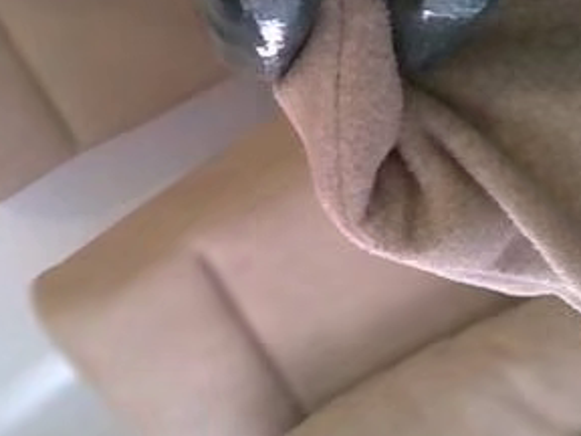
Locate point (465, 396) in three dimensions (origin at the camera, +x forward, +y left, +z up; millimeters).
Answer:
(897, -182, -184)

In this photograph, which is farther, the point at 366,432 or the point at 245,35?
the point at 366,432

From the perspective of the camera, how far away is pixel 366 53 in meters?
0.08

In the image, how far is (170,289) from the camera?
33.61 inches

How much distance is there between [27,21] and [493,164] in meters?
0.95

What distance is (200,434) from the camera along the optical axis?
90.2 cm

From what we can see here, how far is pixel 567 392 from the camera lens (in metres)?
0.88

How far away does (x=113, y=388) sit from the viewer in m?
0.87

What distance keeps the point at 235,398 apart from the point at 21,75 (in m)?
0.47

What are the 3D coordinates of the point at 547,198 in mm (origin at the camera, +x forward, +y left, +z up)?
(105, -32, 3)

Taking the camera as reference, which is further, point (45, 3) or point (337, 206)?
point (45, 3)

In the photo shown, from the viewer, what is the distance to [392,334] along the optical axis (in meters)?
0.89

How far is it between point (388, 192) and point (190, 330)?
0.78 m

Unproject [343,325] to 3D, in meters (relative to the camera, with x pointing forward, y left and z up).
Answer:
(0.863, -0.054, -0.108)

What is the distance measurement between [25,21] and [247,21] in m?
0.96

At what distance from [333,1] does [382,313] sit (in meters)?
0.81

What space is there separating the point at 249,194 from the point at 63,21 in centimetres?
33.4

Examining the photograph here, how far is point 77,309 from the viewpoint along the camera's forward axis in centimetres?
84.4

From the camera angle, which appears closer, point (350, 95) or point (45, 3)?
point (350, 95)

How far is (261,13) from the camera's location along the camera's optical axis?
7.3 cm

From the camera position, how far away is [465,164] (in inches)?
4.08
